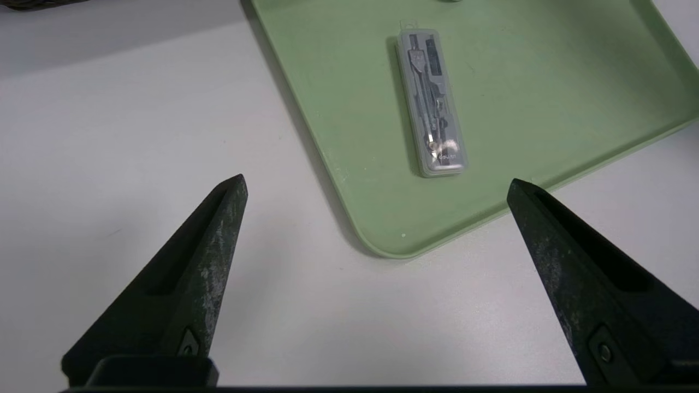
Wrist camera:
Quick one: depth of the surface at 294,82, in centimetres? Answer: About 27.1cm.
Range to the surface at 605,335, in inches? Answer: About 3.0in.
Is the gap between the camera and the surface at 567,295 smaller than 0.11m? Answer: Yes.
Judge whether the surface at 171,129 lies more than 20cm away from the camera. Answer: Yes.
